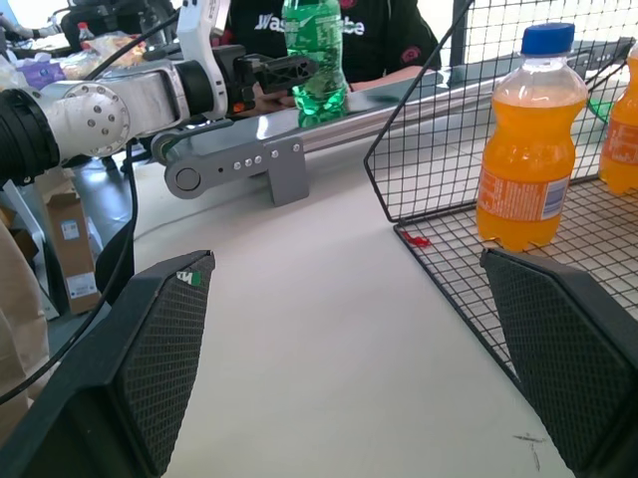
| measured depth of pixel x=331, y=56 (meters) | 0.42 |
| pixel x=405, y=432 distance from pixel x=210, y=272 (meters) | 0.16 |
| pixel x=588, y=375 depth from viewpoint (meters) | 0.06 |
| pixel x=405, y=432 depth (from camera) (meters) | 0.20 |
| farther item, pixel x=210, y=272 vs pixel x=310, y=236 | pixel x=310, y=236 |
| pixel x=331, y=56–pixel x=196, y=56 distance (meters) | 0.14 |
